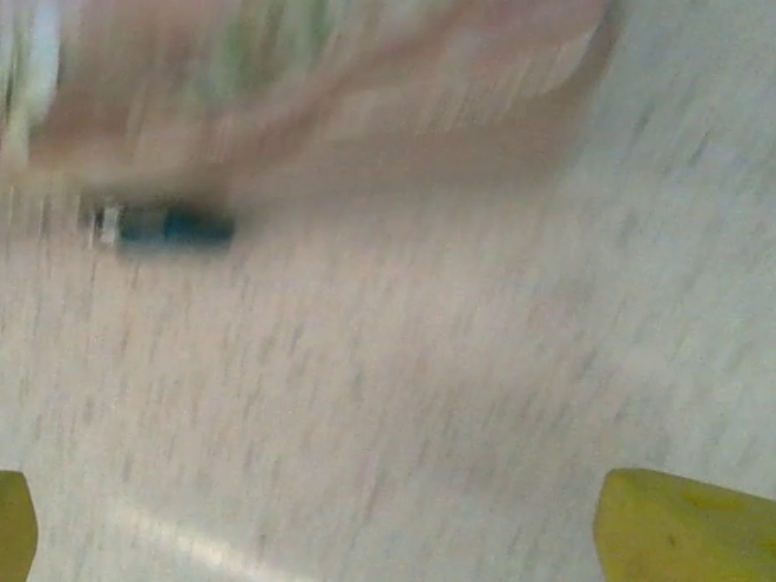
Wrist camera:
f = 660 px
Depth-wise, along the approach, the padlock at x=167, y=226 lies in front of the fingers by 10.6 cm.
Measured left/right from the fingertips, the padlock at x=167, y=226 sits 4.1 cm left.
